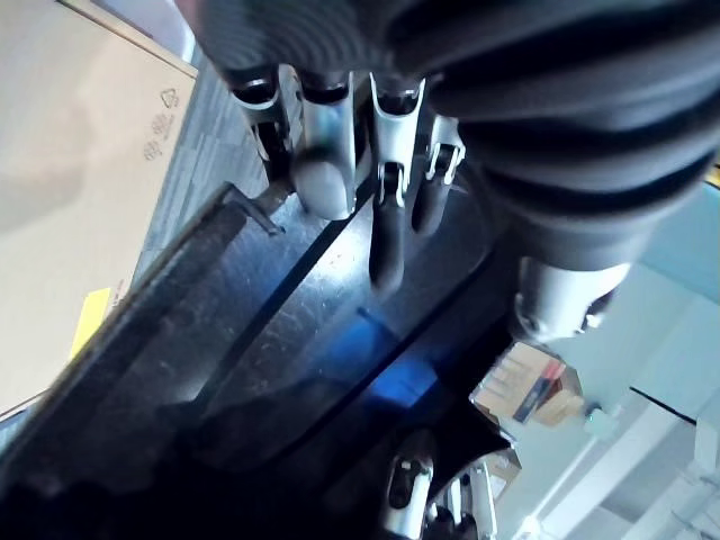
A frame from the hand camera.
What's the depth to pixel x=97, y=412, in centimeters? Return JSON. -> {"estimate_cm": 17.0}
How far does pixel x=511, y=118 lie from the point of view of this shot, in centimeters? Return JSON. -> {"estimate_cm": 6.5}
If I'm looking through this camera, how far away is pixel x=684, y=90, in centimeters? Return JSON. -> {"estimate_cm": 6.6}
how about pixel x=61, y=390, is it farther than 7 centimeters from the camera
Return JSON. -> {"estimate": true}
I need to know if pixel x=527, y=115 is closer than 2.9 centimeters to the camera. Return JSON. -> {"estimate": false}
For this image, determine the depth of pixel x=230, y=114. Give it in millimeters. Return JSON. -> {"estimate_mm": 1078}
